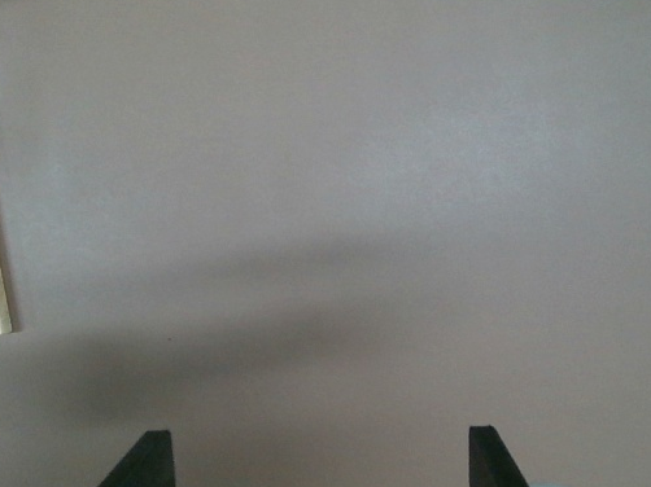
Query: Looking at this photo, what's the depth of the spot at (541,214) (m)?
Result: roughly 0.525 m
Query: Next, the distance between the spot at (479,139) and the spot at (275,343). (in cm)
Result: roughly 31.8 cm
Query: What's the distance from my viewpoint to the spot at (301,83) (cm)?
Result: roughly 54.1 cm
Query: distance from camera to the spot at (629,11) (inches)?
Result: roughly 19.4 in
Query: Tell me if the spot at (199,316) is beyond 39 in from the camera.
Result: no
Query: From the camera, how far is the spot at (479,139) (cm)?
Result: roughly 52.5 cm
